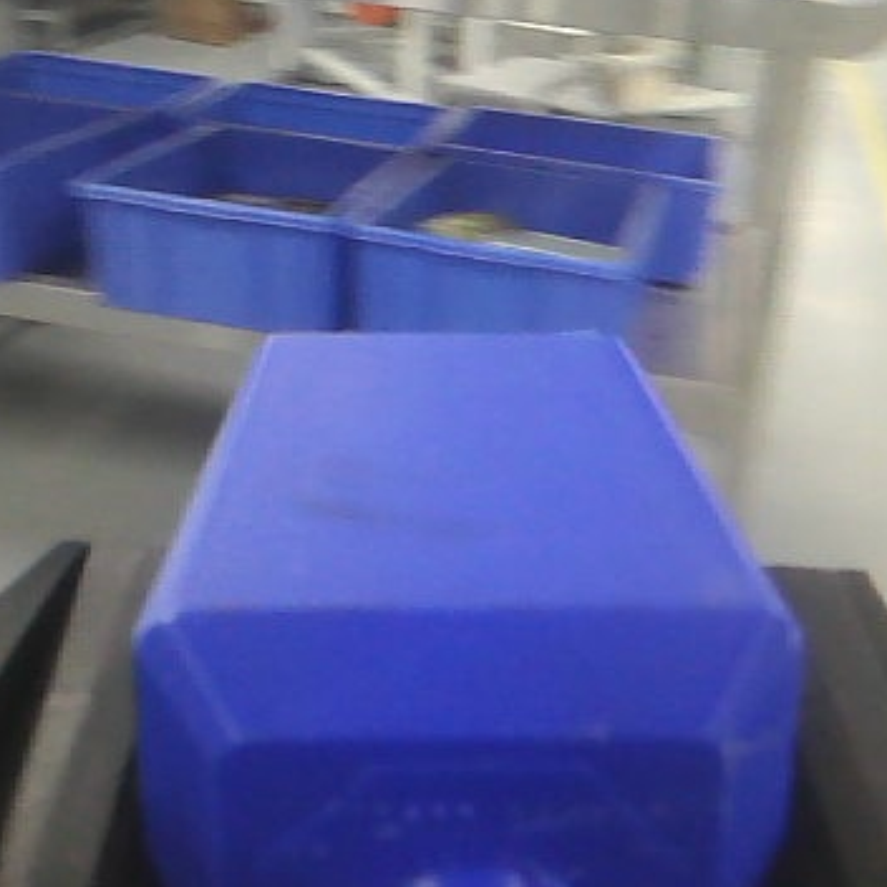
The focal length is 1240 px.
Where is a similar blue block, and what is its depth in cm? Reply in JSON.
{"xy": [467, 653], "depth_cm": 8.1}
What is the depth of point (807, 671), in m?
0.093
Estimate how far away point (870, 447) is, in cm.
231.3
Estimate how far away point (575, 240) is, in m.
1.845
